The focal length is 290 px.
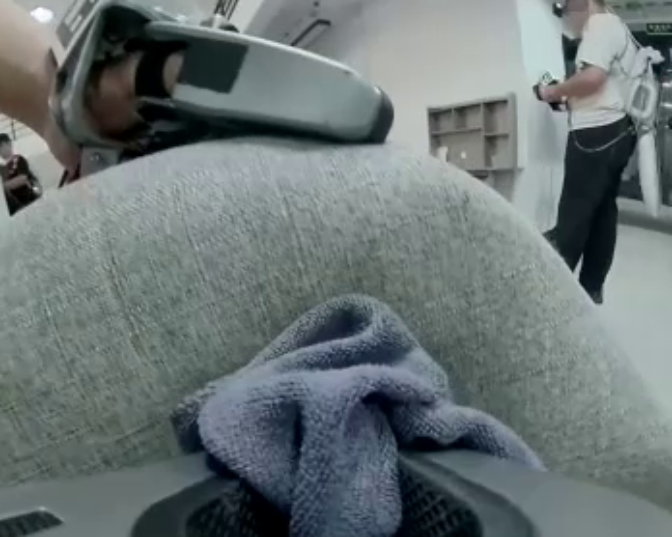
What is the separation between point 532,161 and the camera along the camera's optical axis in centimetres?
226.5

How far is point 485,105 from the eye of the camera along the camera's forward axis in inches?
87.97

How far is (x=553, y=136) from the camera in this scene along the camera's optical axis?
236.0cm

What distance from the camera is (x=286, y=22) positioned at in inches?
131.91

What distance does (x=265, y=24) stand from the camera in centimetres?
295.2

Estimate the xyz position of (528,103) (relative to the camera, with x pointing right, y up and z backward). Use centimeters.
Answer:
(161.5, 143.0, -206.9)

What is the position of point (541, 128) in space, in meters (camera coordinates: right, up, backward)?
(1.864, 1.311, -2.239)

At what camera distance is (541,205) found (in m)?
2.496

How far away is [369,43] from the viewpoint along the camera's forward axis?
3154 millimetres

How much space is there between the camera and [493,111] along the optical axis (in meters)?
2.201

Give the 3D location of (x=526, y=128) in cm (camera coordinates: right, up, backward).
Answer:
(159.8, 121.2, -212.2)

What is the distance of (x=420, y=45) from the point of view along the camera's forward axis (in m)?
2.632
